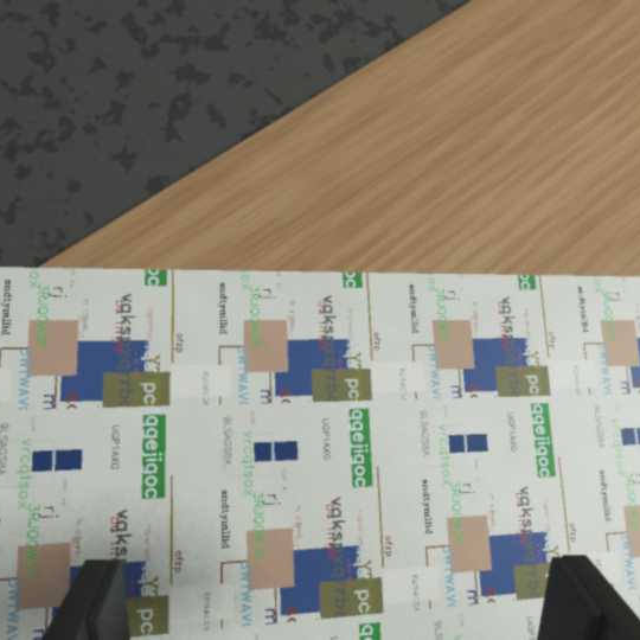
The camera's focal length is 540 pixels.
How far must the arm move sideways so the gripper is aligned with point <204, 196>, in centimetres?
About 3.4 centimetres left, I think.
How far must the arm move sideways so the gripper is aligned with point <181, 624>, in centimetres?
About 3.8 centimetres left, I think.
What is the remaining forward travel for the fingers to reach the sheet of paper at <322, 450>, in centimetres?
It's 4.2 centimetres.
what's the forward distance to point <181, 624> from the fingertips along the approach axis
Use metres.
Looks like 0.017 metres.
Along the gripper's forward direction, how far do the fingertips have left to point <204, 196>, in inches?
Around 2.8 inches forward.
